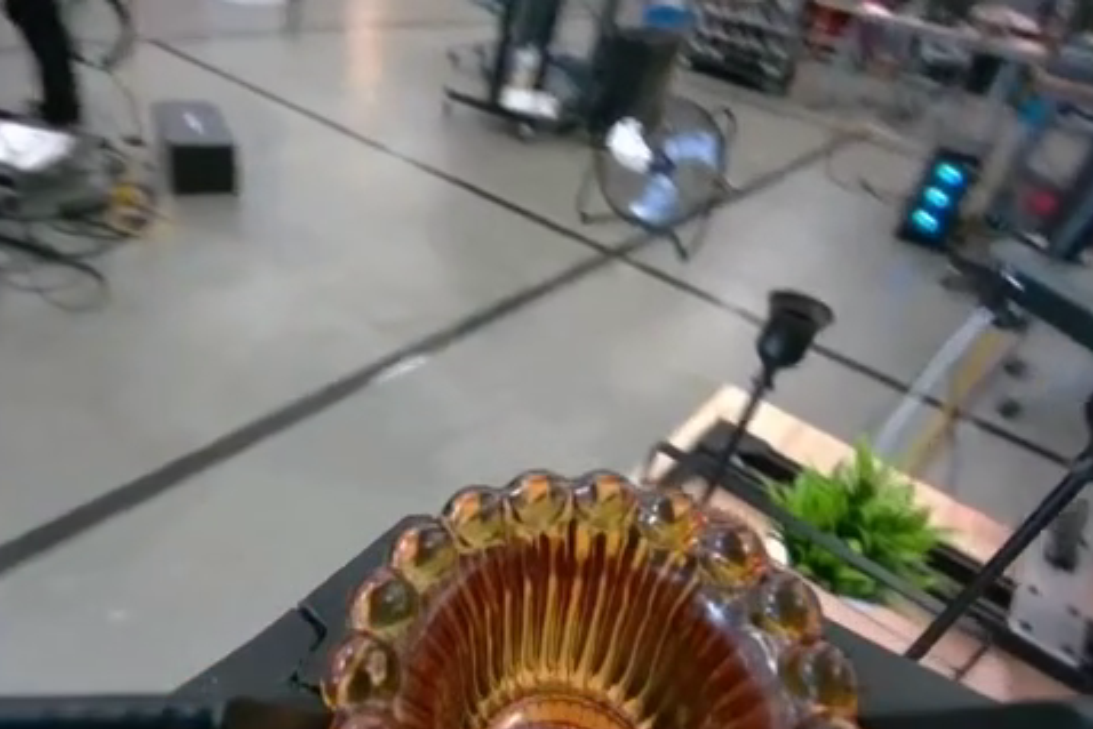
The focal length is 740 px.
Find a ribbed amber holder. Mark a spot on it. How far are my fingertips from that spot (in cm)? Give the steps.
Where the fingertips would meet: at (530, 547), depth ≈ 11.0 cm
Ribbed amber holder: at (588, 675), depth ≈ 8.0 cm
Ahead = object depth - fingertip depth = 8.0 - 11.0 = -3.0 cm
Right of the fingertips ≈ 0.4 cm
Down from the fingertips ≈ 0.9 cm
Distance = √(ahead² + right² + down²) = √((-3.0)² + 0.4² + 0.9²) = 3.2 cm
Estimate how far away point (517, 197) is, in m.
3.28
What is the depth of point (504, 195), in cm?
329.0
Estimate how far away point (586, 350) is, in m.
2.42
